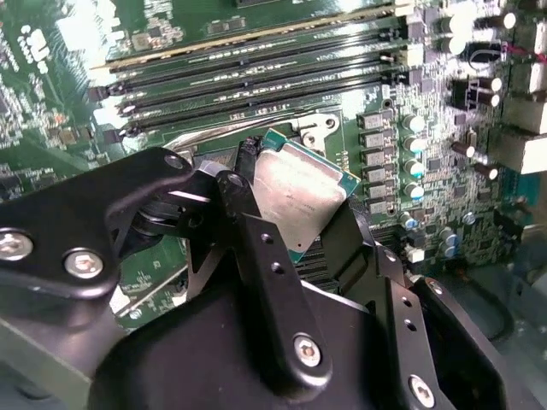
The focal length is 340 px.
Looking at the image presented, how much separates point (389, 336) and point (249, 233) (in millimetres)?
42

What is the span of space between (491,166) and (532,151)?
2.6 centimetres

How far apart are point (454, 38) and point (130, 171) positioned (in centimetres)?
16.2

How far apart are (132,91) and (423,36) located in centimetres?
14.8

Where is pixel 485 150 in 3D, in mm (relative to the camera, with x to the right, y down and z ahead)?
(125, -30, 197)

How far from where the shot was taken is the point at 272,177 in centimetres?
14.3

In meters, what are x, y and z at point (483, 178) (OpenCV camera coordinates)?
(0.129, -0.015, 0.205)

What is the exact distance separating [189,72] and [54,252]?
0.423 feet

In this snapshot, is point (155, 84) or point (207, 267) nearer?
point (207, 267)

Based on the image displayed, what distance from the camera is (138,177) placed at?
0.093 m

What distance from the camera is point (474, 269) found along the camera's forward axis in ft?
0.765

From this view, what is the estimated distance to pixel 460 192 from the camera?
208mm

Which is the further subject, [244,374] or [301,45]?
[301,45]

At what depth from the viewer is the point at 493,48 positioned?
160mm

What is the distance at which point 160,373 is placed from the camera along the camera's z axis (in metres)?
0.055

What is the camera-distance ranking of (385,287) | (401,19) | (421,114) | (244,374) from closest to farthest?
(244,374), (385,287), (401,19), (421,114)

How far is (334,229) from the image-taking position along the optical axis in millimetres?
150

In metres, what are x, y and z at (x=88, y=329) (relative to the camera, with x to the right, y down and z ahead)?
(-0.034, 0.023, 0.061)

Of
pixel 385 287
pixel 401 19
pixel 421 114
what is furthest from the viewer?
pixel 421 114

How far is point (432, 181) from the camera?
20.4 cm

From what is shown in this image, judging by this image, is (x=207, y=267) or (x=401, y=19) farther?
(x=401, y=19)

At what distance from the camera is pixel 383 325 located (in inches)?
3.42

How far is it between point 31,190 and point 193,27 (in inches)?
5.05
